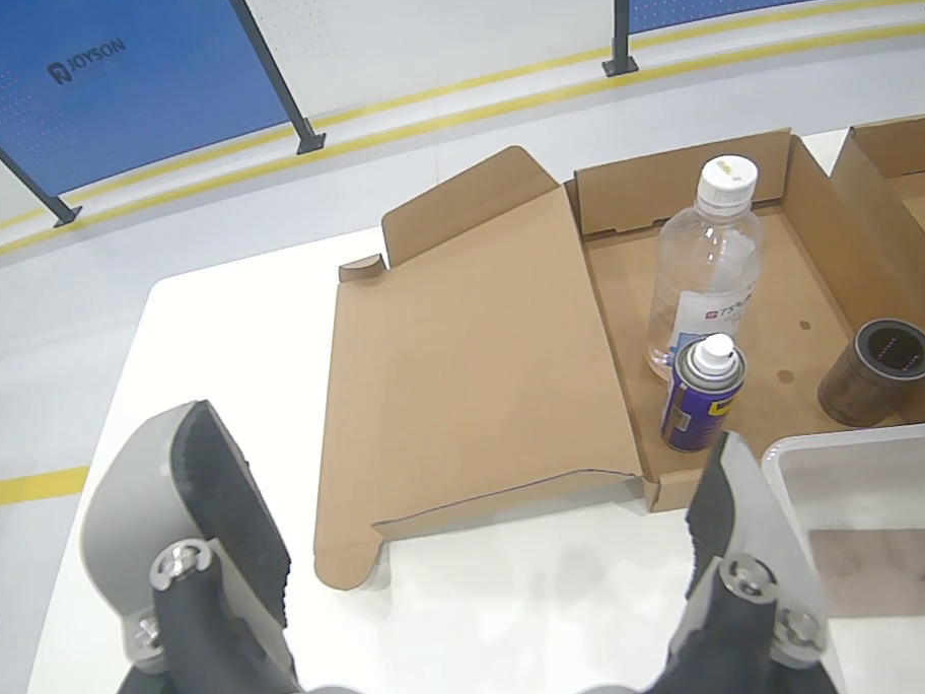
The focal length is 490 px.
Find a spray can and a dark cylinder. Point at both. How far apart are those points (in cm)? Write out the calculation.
Spray can: at (707, 380), depth ≈ 30.1 cm
Dark cylinder: at (892, 354), depth ≈ 32.7 cm
Difference across the image ≈ 14.9 cm
Depth difference = 32.7 − 30.1 = 2.6 cm
Distance = √(difference across the image² + depth difference²) = √(14.9² + 2.6²) = 15.1 cm
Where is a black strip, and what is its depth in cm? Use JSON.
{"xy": [622, 64], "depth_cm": 208.2}
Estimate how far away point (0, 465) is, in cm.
169.0
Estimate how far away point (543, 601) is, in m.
0.353
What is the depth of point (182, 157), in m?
2.421
